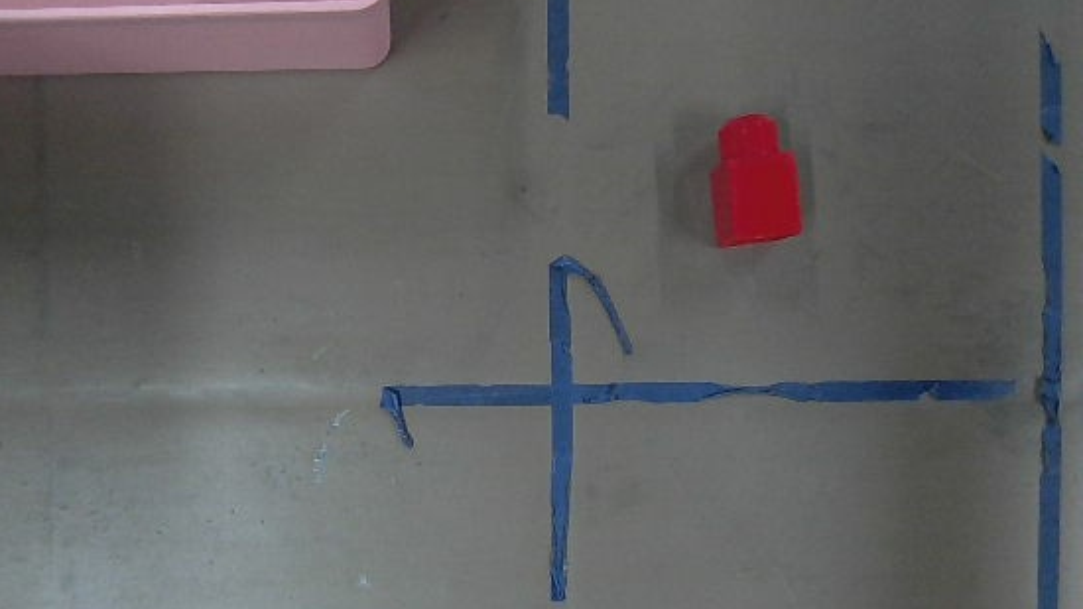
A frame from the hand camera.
**Not the length, the width: how wide is the red block at [757, 192] in cm? Answer in a sentence.**
My estimate is 3.8 centimeters.

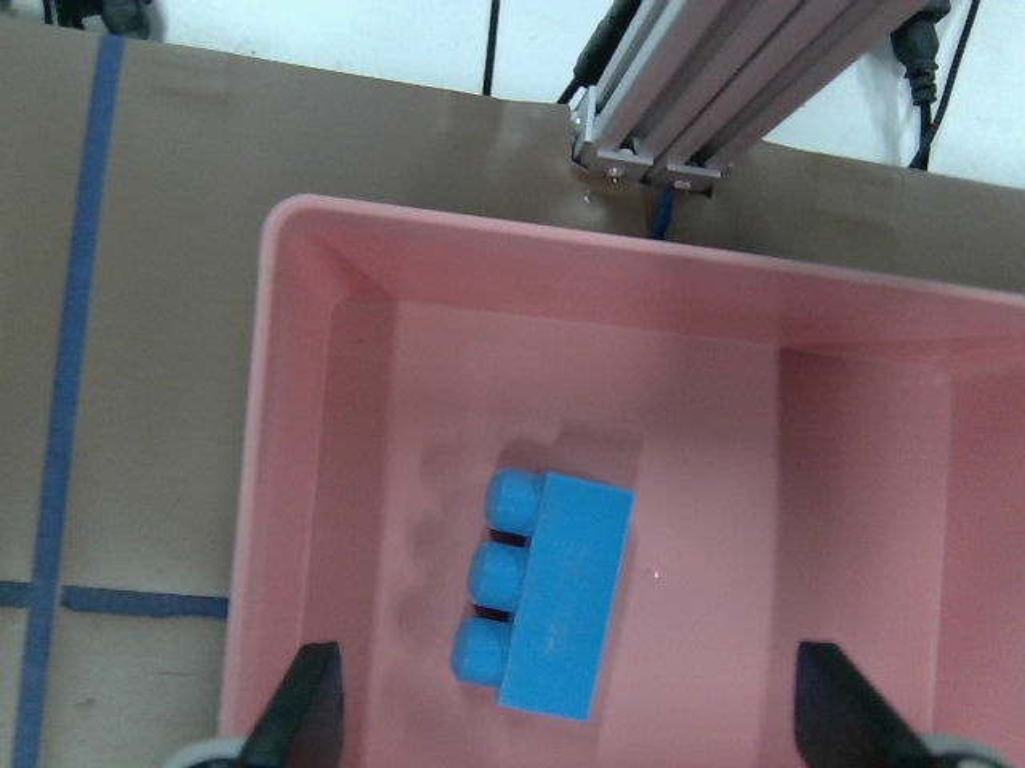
**Not the length, the width: how wide is the blue block at [553, 584] in cm? Answer in a sentence.**
My estimate is 6.0 centimeters.

